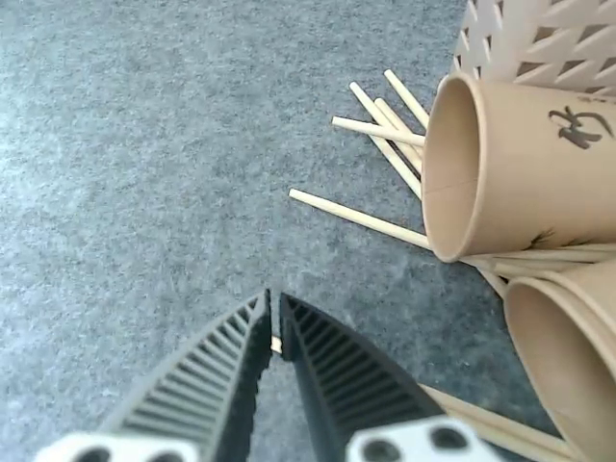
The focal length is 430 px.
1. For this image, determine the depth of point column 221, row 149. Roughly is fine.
About 10 inches.
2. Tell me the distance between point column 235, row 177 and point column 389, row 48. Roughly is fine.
About 5 inches.
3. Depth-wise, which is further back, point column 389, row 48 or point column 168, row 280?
Point column 389, row 48.
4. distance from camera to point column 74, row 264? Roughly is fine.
About 9 inches.
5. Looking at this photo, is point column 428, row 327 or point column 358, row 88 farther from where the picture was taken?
Point column 358, row 88.
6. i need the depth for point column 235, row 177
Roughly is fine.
About 9 inches.
